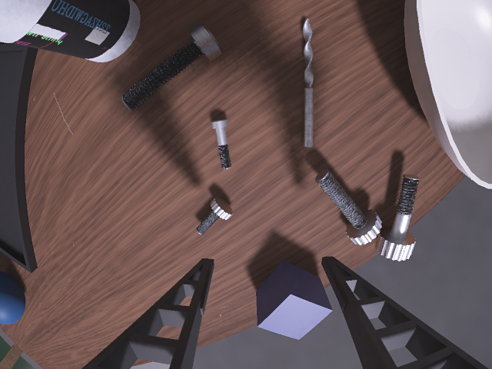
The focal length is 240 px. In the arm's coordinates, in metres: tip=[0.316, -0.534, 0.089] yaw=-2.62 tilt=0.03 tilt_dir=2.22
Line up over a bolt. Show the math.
Bolt: at (219, 211)
Where the gripper would land: (264, 226)
Gap right in the image ≈ -0.026 m
Gap up in the image ≈ 0.016 m
Image right, in the arm's axes = (cos(yaw), sin(yaw)) = (cos(-2.62), sin(-2.62)) = (-0.867, -0.498)
Image up, in the arm's axes = (-sin(yaw), cos(yaw)) = (0.498, -0.867)
Move = gap right × image right + gap up × image up = -0.026 × (-0.867, -0.498) + 0.016 × (0.498, -0.867) = (0.031, -0.001) m
New position = tip + move = (0.316, -0.534) + (0.031, -0.001) = (0.347, -0.535) m
Distance to move = √(0.031² + (-0.001)²) = 0.031 m
Lined up already (within 0.02 m)? 0.031 ≥ 0.02, so no
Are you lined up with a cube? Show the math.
Cube: at (291, 301)
Where the gripper would land: (264, 226)
Gap right in the image ≈ 0.016 m
Gap up in the image ≈ -0.035 m
Image right, in the arm's axes = (cos(yaw), sin(yaw)) = (cos(-2.62), sin(-2.62)) = (-0.867, -0.498)
Image up, in the arm's axes = (-sin(yaw), cos(yaw)) = (0.498, -0.867)
Move = gap right × image right + gap up × image up = 0.016 × (-0.867, -0.498) + (-0.035) × (0.498, -0.867) = (-0.031, 0.022) m
New position = tip + move = (0.316, -0.534) + (-0.031, 0.022) = (0.285, -0.512) m
Distance to move = √((-0.031)² + 0.022²) = 0.038 m
Lined up (within 0.02 m)? 0.038 ≥ 0.02, so no
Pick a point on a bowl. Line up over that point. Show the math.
Bowl: at (454, 78)
Where the gripper would land: (264, 226)
Gap right in the image ≈ 0.143 m
Gap up in the image ≈ 0.110 m
Image right, in the arm's axes = (cos(yaw), sin(yaw)) = (cos(-2.62), sin(-2.62)) = (-0.867, -0.498)
Image up, in the arm's axes = (-sin(yaw), cos(yaw)) = (0.498, -0.867)
Move = gap right × image right + gap up × image up = 0.143 × (-0.867, -0.498) + 0.110 × (0.498, -0.867) = (-0.069, -0.167) m
New position = tip + move = (0.316, -0.534) + (-0.069, -0.167) = (0.247, -0.701) m
Distance to move = √((-0.069)² + (-0.167)²) = 0.181 m
Lined up already (within 0.02 m)? 0.181 ≥ 0.02, so no
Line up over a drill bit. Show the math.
Drill bit: at (308, 89)
Where the gripper would land: (264, 226)
Gap right in the image ≈ 0.024 m
Gap up in the image ≈ 0.084 m
Image right, in the arm's axes = (cos(yaw), sin(yaw)) = (cos(-2.62), sin(-2.62)) = (-0.867, -0.498)
Image up, in the arm's axes = (-sin(yaw), cos(yaw)) = (0.498, -0.867)
Move = gap right × image right + gap up × image up = 0.024 × (-0.867, -0.498) + 0.084 × (0.498, -0.867) = (0.021, -0.085) m
New position = tip + move = (0.316, -0.534) + (0.021, -0.085) = (0.337, -0.619) m
Distance to move = √(0.021² + (-0.085)²) = 0.088 m
Lined up already (within 0.02 m)? 0.088 ≥ 0.02, so no
